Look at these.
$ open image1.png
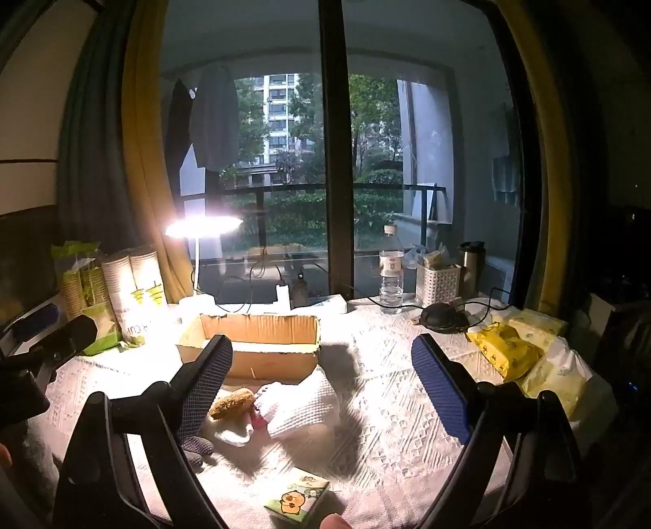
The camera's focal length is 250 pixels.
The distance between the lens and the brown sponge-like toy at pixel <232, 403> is 10.9in.
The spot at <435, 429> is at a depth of 10.5in.
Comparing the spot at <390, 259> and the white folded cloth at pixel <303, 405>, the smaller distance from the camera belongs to the white folded cloth at pixel <303, 405>.
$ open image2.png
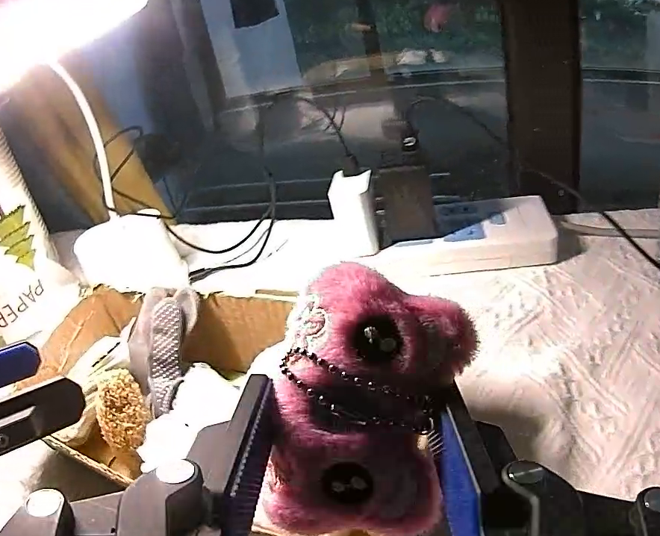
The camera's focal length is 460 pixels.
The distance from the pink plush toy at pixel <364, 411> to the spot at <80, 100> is 13.2in.
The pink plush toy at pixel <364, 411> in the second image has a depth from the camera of 4.2in.
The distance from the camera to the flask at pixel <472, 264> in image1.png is 24.0in.
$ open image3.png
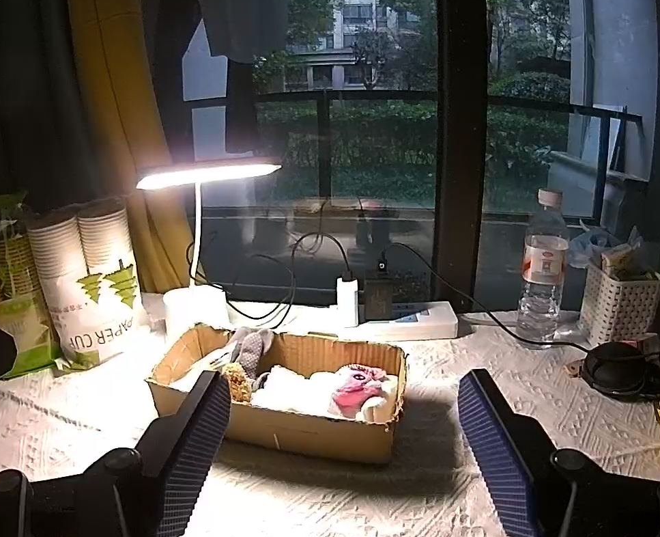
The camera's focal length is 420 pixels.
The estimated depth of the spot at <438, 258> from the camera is 27.8in.
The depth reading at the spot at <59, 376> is 19.2in.
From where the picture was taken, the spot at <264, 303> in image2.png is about 10.8in away.
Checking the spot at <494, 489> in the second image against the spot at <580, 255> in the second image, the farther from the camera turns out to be the spot at <580, 255> in the second image.
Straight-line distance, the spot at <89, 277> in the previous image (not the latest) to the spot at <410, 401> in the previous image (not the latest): 14.7in.
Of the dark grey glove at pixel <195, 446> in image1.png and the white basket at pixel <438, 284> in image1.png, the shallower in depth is the dark grey glove.
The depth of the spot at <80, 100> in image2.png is 12.2in.
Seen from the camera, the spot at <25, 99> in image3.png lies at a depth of 20.3in.
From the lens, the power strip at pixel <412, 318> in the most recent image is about 23.9in away.
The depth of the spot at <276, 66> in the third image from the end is 27.0in.
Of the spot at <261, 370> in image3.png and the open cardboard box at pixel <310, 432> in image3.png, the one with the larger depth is the spot at <261, 370> in image3.png.
